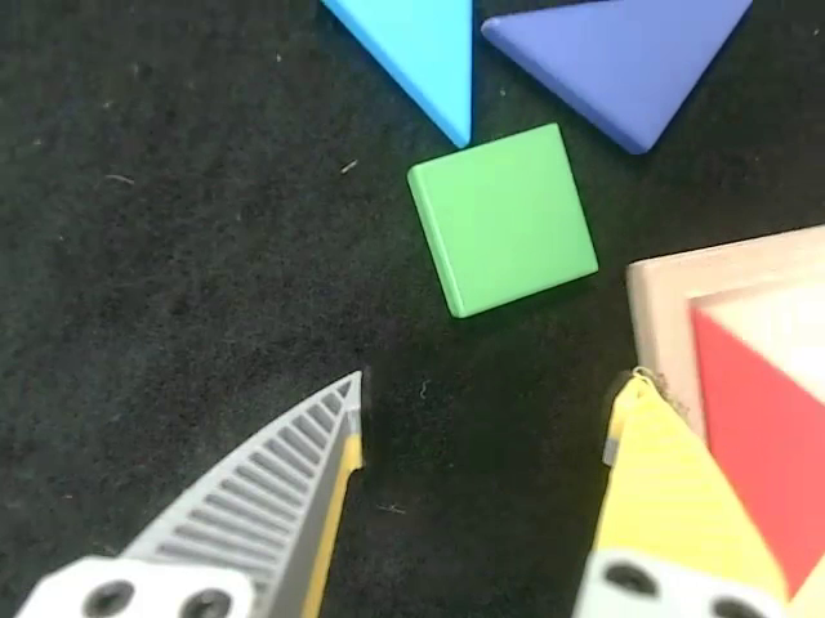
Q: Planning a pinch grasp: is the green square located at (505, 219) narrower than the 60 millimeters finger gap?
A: Yep.
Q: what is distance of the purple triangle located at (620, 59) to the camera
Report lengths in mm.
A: I'd estimate 131 millimeters.
